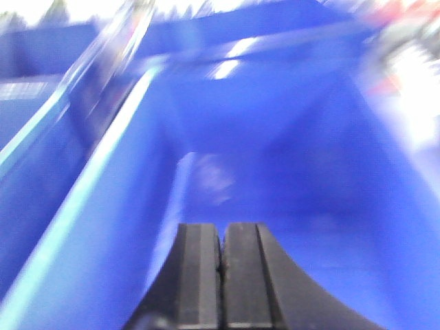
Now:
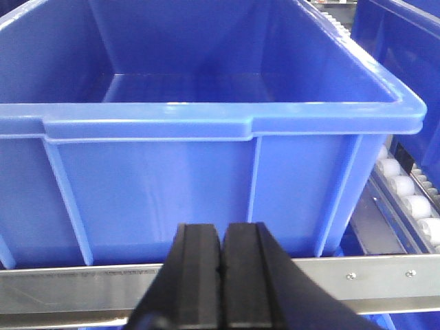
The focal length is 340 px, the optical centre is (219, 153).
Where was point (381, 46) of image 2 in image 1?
out of view
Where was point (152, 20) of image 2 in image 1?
[223, 104]
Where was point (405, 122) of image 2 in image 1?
out of view
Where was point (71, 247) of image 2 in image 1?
out of view
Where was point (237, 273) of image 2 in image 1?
on the gripper
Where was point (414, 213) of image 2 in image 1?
out of view
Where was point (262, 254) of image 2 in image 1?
on the gripper
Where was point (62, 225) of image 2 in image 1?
out of view
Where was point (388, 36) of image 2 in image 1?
out of view
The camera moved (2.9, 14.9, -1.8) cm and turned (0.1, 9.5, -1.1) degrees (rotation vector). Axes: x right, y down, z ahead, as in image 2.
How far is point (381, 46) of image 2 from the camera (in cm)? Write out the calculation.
Same point in image 1: out of view, so can't triangulate
Depth ≈ 52.7 cm
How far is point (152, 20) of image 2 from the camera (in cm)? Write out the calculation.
Same point in image 1: (223, 104)
Lens distortion: small
Corrected for the turn = (223, 104) rotated by (-0.1, -9.5, 1.1) degrees = (167, 104)
Parallax in y = 104 - 20 = 84 px
Pixels from centre = 104 - 153 = -49 px
Depth = (focal length × move down - pixels from centre × move ahead) / parallax = (340 × 14.9 - (-49) × (-1.8)) / 84 = (5066 - 88.2) / 84 = 4977.8 / 84 = 59.3 cm
